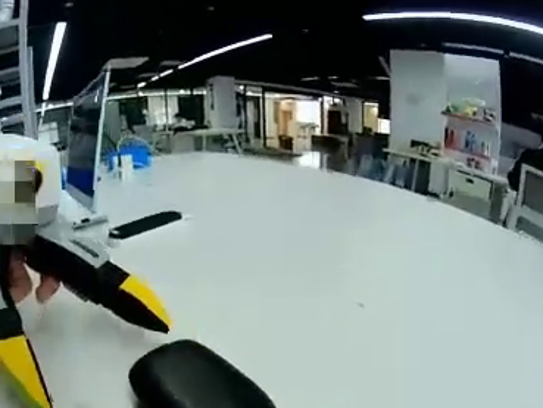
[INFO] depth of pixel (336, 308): 26 cm
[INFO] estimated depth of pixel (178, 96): 566 cm
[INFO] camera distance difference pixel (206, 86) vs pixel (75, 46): 192 cm
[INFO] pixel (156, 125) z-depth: 564 cm
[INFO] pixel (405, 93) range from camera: 452 cm
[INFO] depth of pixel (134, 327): 21 cm
